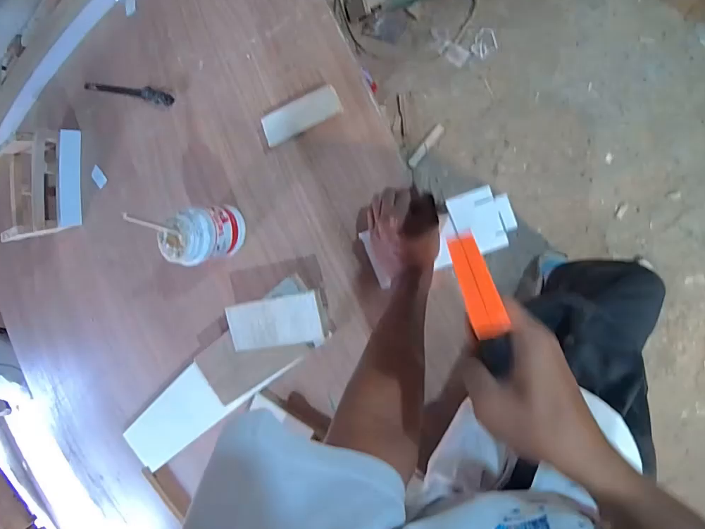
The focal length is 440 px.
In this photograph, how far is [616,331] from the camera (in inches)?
17.43

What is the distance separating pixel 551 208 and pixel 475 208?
33.24 inches

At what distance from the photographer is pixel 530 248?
126.4 cm

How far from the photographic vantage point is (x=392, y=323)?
437mm

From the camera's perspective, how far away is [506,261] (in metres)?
1.270

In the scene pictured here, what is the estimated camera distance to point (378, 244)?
0.566 meters

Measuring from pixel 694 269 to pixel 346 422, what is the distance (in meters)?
1.349

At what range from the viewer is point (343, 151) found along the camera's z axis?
607 mm

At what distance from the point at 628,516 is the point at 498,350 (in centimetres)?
15.9

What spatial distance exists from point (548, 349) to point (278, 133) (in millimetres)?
507

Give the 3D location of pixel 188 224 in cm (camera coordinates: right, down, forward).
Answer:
(-22.4, -5.7, 55.9)

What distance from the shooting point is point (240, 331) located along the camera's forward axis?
0.633 meters

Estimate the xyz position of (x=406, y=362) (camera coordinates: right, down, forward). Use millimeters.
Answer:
(50, 92, 399)

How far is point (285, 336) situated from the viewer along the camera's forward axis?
609mm

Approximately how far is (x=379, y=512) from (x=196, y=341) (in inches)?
23.78

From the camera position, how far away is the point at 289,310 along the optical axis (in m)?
0.604

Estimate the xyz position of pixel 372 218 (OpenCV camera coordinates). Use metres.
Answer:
(0.025, -0.060, 0.576)
